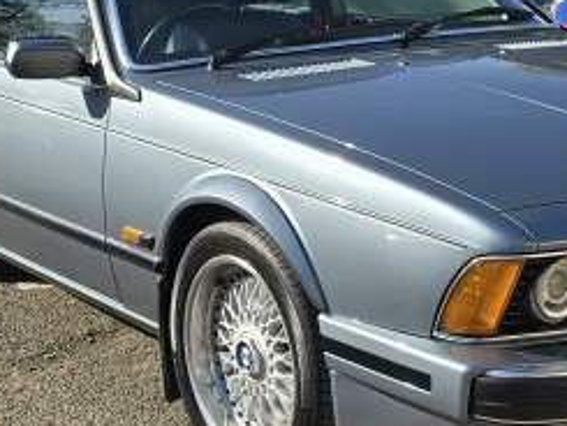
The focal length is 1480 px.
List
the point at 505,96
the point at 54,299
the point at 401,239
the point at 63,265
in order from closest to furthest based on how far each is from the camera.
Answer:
the point at 401,239 < the point at 505,96 < the point at 63,265 < the point at 54,299

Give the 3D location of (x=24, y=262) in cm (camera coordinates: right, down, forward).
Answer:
(-84, 16, 489)

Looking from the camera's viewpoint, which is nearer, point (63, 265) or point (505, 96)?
point (505, 96)

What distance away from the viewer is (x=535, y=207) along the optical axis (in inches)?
120

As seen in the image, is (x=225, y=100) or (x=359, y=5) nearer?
(x=225, y=100)

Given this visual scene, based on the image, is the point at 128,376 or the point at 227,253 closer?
the point at 227,253

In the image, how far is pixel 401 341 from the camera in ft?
10.2

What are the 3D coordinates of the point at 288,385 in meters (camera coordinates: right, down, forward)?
(0.01, 0.42, 3.61)

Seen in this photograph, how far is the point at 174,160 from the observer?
389cm

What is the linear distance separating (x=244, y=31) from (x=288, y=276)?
47.0 inches

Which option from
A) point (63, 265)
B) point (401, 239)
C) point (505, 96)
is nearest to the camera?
point (401, 239)

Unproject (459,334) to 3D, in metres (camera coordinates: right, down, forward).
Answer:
(0.37, 0.25, 3.06)

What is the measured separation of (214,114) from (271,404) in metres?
0.75

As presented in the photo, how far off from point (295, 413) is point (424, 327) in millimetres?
513

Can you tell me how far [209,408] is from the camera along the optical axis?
391cm

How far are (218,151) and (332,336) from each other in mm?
665

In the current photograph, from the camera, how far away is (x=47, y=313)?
17.8ft

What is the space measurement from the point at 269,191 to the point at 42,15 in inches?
60.4

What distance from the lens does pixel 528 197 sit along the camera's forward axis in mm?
3095

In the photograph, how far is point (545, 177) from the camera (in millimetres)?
3189

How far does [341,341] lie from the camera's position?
129 inches

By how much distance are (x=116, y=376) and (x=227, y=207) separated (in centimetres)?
125

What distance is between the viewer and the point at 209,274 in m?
3.78
